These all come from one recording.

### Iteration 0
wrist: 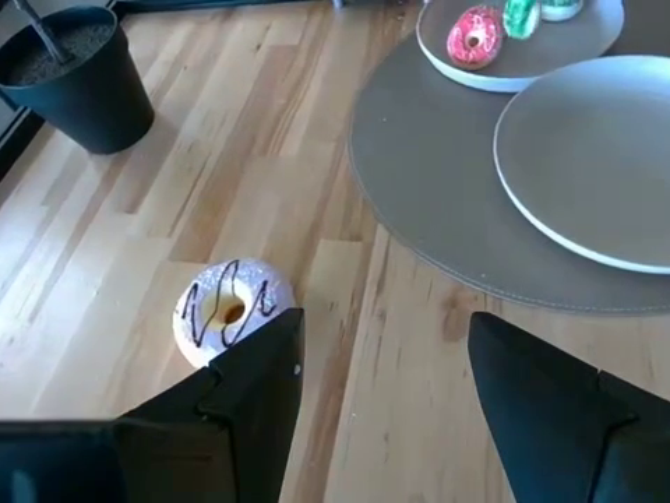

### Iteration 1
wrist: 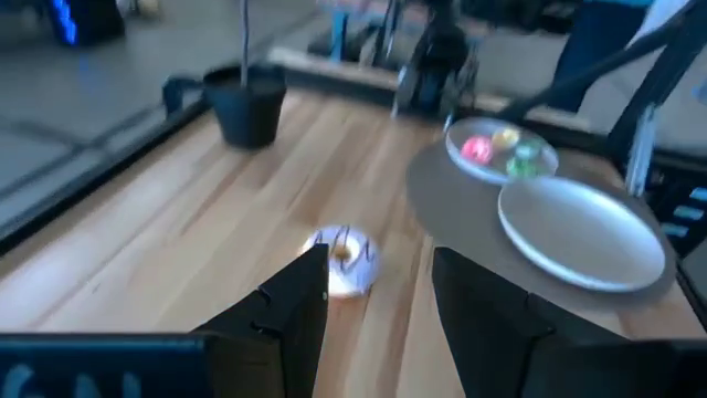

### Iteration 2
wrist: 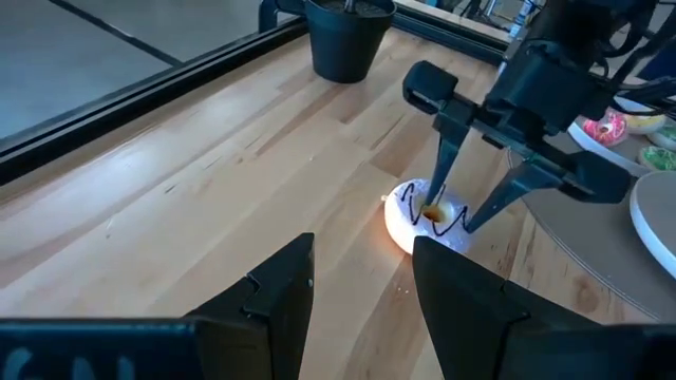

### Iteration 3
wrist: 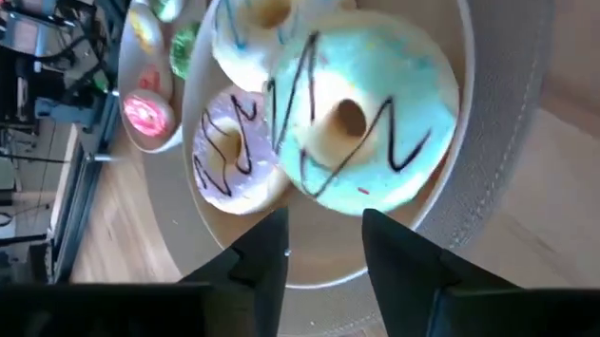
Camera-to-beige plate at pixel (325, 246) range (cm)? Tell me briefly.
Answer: About 18.5 cm.
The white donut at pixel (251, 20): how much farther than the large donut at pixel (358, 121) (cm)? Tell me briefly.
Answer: That's about 3.8 cm.
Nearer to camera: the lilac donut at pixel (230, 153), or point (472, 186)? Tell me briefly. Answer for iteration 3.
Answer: Point (472, 186), by the look of it.
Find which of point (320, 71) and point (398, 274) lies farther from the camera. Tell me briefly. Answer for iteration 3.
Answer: Point (320, 71), I'd say.
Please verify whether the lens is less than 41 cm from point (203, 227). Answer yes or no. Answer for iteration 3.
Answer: Yes
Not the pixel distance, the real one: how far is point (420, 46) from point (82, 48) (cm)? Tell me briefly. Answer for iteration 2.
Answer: Estimated: 240.2 cm.
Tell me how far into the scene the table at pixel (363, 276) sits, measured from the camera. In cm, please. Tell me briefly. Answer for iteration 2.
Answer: 29.2 cm from the camera.
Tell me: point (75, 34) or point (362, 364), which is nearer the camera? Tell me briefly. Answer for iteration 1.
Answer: It's point (362, 364).
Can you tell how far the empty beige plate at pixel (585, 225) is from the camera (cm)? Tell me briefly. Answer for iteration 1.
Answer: I'd estimate 51.0 cm.
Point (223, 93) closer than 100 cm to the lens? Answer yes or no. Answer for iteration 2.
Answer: Yes
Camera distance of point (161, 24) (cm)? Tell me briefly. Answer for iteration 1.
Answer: Roughly 382.1 cm.
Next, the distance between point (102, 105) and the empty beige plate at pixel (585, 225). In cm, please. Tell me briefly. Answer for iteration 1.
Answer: roughly 286.6 cm
